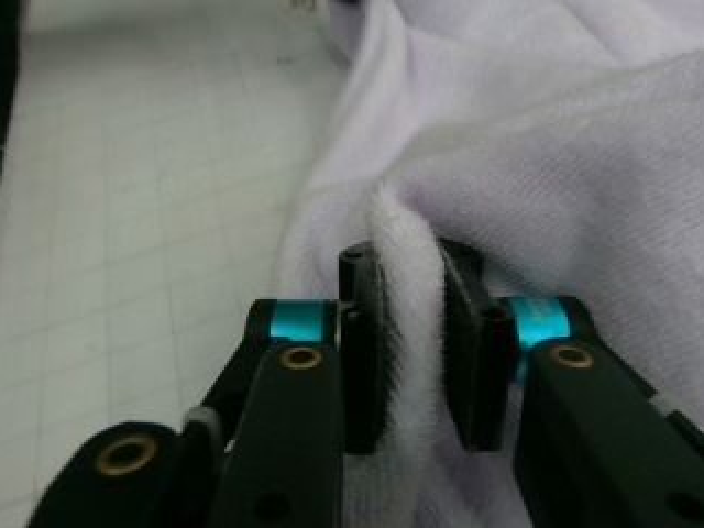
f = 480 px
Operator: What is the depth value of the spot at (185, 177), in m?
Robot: Roughly 0.209 meters.
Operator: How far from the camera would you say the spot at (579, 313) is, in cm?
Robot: The depth is 8.2 centimeters.
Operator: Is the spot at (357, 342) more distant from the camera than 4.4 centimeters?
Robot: yes
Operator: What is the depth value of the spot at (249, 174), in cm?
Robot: Somewhere near 20.4 centimeters.
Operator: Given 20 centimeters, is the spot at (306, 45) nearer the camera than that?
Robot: no
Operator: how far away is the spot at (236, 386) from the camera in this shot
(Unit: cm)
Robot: 7.4 centimeters or so.
